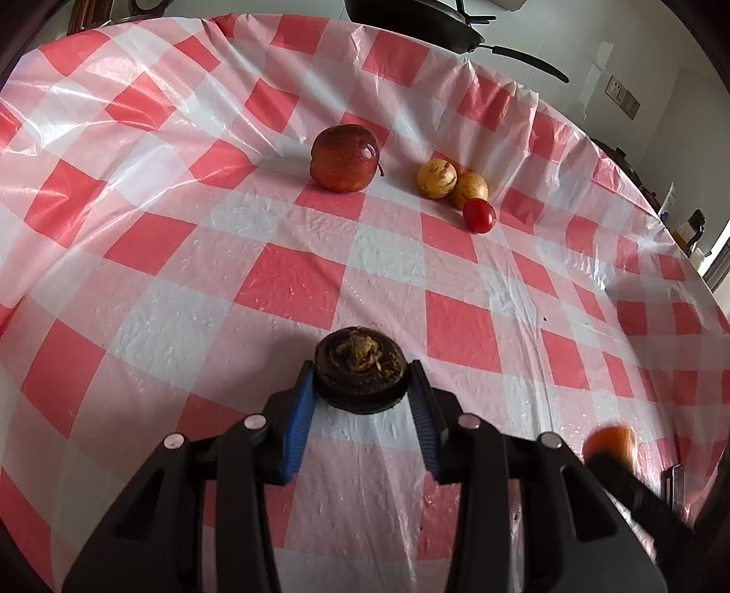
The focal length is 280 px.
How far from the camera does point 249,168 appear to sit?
238 millimetres

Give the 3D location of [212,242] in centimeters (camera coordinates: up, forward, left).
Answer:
(3.9, 16.5, 10.1)

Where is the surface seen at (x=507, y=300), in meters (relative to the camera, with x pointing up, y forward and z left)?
(0.001, 0.215, -0.121)

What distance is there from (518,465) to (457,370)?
0.092 m

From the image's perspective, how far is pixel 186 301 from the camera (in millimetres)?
133

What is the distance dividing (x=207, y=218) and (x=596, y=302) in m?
0.451

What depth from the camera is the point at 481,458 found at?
60 millimetres

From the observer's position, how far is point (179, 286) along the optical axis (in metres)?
0.137

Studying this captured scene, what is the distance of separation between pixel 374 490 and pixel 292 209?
199 millimetres

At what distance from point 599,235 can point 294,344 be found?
0.436 m

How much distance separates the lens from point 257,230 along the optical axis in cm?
18.5

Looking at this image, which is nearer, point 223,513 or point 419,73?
point 223,513

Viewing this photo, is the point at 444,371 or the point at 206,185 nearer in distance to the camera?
the point at 444,371

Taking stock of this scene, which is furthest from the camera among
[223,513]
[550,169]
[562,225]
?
[562,225]

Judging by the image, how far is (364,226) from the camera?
22.1 cm

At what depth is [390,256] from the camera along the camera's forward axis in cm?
20.6

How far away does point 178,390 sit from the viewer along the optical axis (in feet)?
0.338

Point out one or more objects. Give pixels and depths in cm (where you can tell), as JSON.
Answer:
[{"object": "red-and-white checked tablecloth", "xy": [292, 283], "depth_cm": 16.3}, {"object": "small red tomato", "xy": [479, 215], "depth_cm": 26.0}, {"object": "dark brown round fruit", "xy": [360, 372], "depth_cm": 10.6}, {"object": "socket", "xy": [623, 98]}, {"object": "red apple", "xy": [345, 157], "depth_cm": 20.7}, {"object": "black pan", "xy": [410, 20]}]
